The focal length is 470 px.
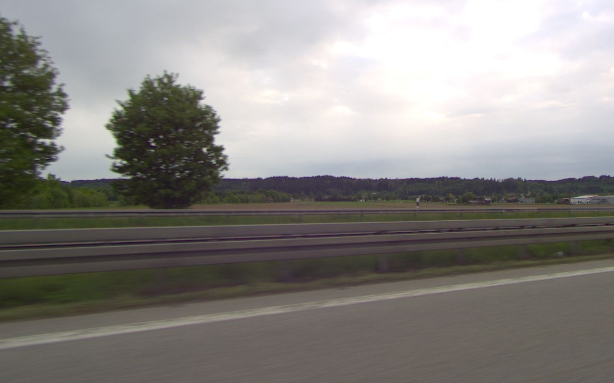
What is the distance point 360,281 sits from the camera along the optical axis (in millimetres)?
7369

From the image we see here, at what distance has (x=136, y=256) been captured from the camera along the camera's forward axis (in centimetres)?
632

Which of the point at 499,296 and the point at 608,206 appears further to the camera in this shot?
the point at 608,206

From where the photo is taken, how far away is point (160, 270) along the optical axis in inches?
295

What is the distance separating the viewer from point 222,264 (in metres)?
7.79

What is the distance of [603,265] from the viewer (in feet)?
31.5

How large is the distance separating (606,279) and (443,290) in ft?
11.2

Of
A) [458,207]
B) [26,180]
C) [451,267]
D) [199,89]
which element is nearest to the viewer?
[451,267]

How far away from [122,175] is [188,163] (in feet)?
17.0

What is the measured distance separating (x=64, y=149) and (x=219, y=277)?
21732mm

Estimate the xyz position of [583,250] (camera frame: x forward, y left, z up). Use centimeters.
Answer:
(1182, -712, -146)

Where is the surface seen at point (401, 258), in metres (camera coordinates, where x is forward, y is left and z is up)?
(9.06, -1.83, -1.25)

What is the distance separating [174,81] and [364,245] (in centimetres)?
2311

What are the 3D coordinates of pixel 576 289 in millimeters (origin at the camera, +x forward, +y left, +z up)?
(7129, -4178, -1465)

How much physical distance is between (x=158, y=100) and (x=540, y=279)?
23.0 m

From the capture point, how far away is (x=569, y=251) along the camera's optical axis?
11.7 meters

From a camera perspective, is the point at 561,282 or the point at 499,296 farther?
the point at 561,282

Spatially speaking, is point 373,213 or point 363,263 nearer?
point 363,263

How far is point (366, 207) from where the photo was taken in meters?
27.0

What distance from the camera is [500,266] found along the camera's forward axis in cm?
910

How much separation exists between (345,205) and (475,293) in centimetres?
2082

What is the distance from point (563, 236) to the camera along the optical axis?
10750 mm

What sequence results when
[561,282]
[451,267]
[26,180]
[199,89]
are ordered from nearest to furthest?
[561,282], [451,267], [26,180], [199,89]
